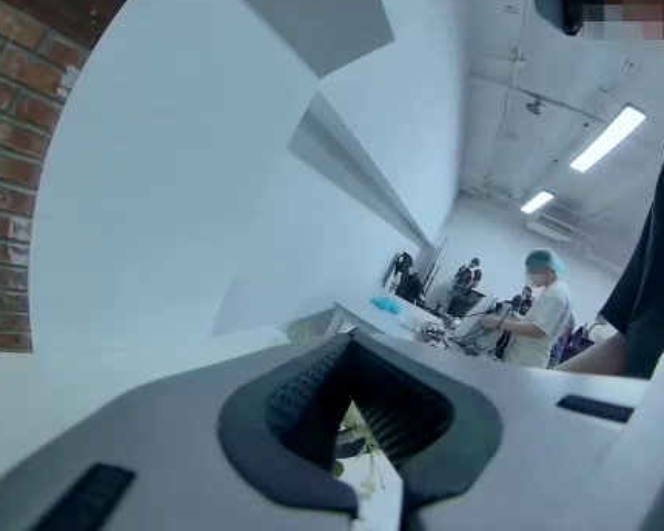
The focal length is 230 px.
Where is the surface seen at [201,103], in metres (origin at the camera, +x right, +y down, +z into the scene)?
(-0.228, -0.260, 0.306)

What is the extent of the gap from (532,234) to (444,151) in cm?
370.8

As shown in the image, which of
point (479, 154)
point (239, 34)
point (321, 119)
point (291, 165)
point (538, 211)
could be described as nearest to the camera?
point (239, 34)

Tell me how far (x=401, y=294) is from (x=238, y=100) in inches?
104.45

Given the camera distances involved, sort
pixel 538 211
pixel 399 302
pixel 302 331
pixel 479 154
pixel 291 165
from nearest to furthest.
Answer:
pixel 291 165, pixel 302 331, pixel 399 302, pixel 479 154, pixel 538 211

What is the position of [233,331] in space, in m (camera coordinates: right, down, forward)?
(-0.437, 0.304, 1.019)

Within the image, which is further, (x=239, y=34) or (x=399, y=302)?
(x=399, y=302)

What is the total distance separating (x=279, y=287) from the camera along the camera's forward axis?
115.1 cm

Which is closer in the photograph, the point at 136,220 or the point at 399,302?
the point at 136,220

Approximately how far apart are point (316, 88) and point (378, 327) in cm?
114.1

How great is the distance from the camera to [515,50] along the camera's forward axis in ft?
3.460

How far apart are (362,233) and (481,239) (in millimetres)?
3803

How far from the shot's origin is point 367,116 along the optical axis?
2.392 feet

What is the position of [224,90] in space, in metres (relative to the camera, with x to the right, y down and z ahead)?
(-0.198, -0.299, 0.319)

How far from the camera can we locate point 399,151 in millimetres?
1121

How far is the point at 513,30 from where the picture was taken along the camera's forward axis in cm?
89.4

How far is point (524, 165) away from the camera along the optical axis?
2.692 metres

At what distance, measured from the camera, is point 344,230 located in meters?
1.403

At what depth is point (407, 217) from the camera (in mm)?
2141

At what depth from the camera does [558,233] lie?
353.0 cm

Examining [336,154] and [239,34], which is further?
[336,154]

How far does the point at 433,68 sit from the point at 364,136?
31.72 inches

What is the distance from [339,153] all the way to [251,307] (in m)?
0.813
